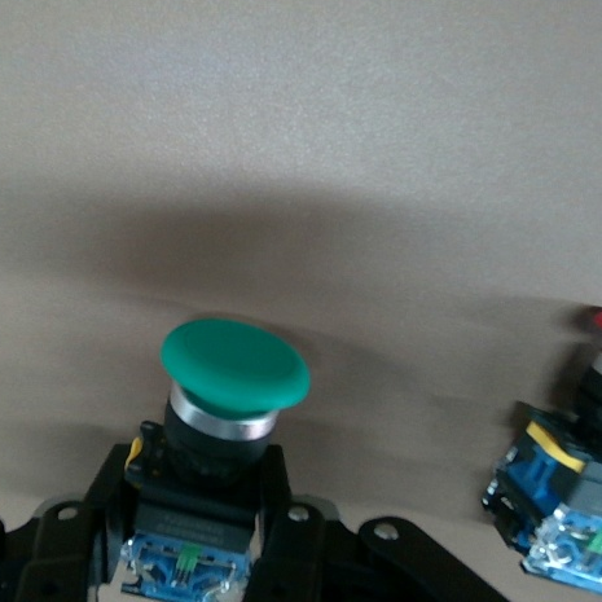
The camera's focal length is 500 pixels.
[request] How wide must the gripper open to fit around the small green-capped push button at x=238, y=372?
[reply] Something like 3.6 centimeters.
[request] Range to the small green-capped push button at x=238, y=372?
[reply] Maybe 12.2 centimeters.
